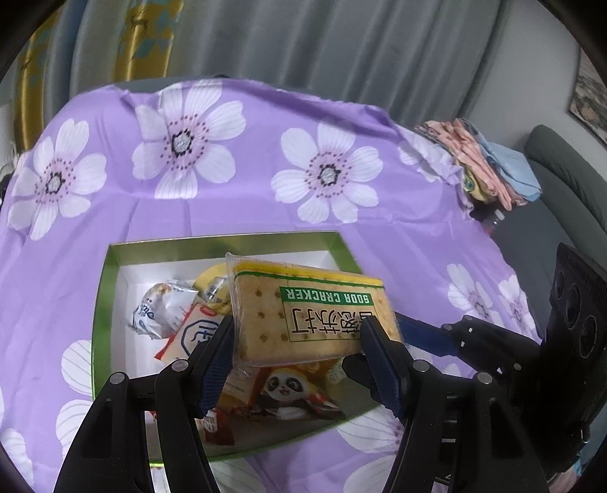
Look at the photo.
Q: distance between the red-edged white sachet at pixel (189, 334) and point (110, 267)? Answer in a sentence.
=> As the crow flies, the red-edged white sachet at pixel (189, 334) to point (110, 267) is 0.109 m.
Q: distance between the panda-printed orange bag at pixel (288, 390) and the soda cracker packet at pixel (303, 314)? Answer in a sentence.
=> As the crow flies, the panda-printed orange bag at pixel (288, 390) to the soda cracker packet at pixel (303, 314) is 0.097 m.
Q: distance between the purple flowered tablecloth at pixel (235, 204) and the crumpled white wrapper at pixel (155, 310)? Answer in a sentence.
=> As the crow flies, the purple flowered tablecloth at pixel (235, 204) to the crumpled white wrapper at pixel (155, 310) is 0.263 m.
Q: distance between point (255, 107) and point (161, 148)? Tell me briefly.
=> As the crow flies, point (255, 107) to point (161, 148) is 0.187 m.
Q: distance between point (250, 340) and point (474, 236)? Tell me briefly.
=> As the crow flies, point (250, 340) to point (474, 236) is 0.782 m.
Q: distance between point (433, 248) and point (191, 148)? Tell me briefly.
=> As the crow flies, point (433, 248) to point (191, 148) is 0.544 m.
